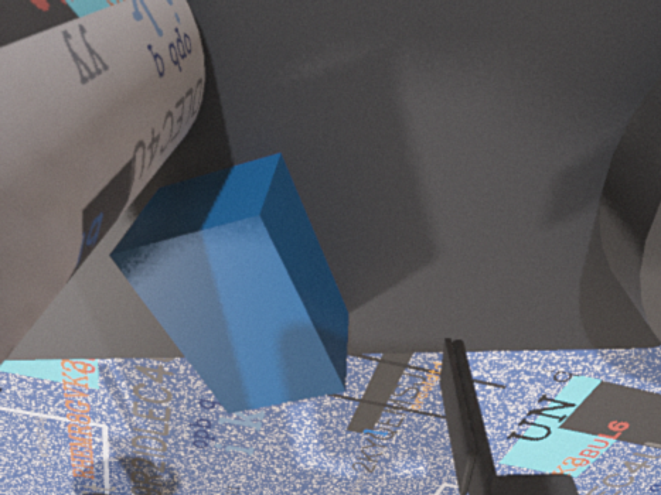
1. Measure how far the block is from the gripper's fingertips.
2.3 cm
2. What is the lateral distance, with direction, from the gripper tips to point x=416, y=453?
A) right by 5.8 cm
B) left by 5.8 cm
A
3. In this picture, point x=423, y=416 is left of the gripper or right?
A) right
B) left
A
4. Side of point x=378, y=457 with respect to the end effector: left or right?
A) left
B) right
B
5. Please estimate how far point x=378, y=457 lies ahead of the gripper tips along its pointing axis.
A) 1.5 cm
B) 3.4 cm
B
